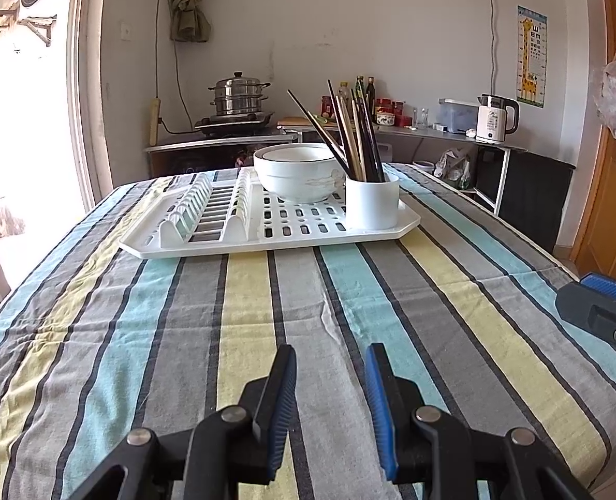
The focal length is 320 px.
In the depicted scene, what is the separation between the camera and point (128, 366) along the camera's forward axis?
0.20 metres

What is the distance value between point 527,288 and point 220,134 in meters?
1.36

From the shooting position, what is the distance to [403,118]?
1.55 m

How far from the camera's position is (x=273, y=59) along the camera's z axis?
1548 mm

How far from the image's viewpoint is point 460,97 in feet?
5.09

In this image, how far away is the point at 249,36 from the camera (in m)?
1.49

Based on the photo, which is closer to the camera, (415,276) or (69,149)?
(415,276)

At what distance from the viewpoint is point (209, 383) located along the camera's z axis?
0.20 metres

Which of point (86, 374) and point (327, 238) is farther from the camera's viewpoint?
point (327, 238)

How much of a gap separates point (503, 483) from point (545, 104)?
2.30 meters

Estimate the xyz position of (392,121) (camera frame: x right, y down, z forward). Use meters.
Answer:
(0.432, -0.682, 1.536)

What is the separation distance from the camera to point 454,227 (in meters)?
0.42

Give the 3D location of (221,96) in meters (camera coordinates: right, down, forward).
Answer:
(-0.421, -0.742, 1.372)

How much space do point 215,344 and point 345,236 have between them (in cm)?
18.7

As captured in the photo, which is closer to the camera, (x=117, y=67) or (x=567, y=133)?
(x=117, y=67)

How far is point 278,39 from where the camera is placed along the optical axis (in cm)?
149.3

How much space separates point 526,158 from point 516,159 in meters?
0.08

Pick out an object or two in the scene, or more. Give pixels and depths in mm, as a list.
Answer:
- white cup (372,200): 367 mm
- white dish rack (282,231): 392 mm
- steamer pot (238,97): 1369 mm
- striped tablecloth (282,319): 255 mm
- kettle (494,118): 1198 mm
